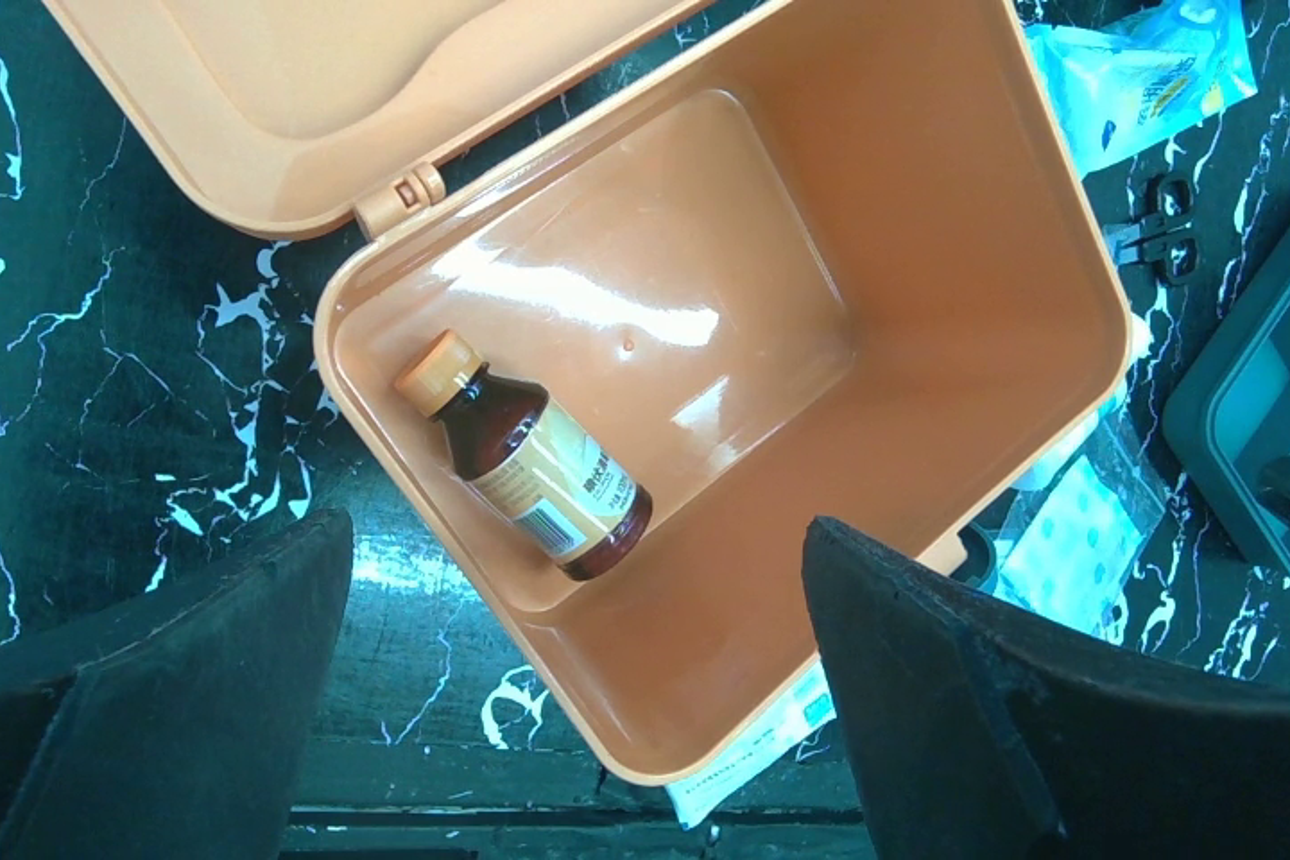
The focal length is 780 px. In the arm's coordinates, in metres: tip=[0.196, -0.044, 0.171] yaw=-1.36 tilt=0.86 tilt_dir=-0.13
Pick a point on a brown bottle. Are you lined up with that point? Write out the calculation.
Brown bottle: at (529, 457)
Going straight down, the gripper lands at: (446, 459)
Gap right in the picture ~ 0.025 m
Gap up in the picture ~ 0.002 m
Picture right, in the arm's axes = (cos(yaw), sin(yaw)) = (cos(-1.36), sin(-1.36)) = (0.209, -0.978)
Picture up, in the arm's axes = (-sin(yaw), cos(yaw)) = (0.978, 0.209)
Move = gap right * picture right + gap up * picture up = 0.025 * (0.209, -0.978) + 0.002 * (0.978, 0.209) = (0.007, -0.024) m
New position = tip + move = (0.196, -0.044) + (0.007, -0.024) = (0.203, -0.068) m
Length of the move = sqrt(0.007**2 + (-0.024)**2) = 0.025 m
Lined up (within 0.02 m)? 0.025 >= 0.02, so no
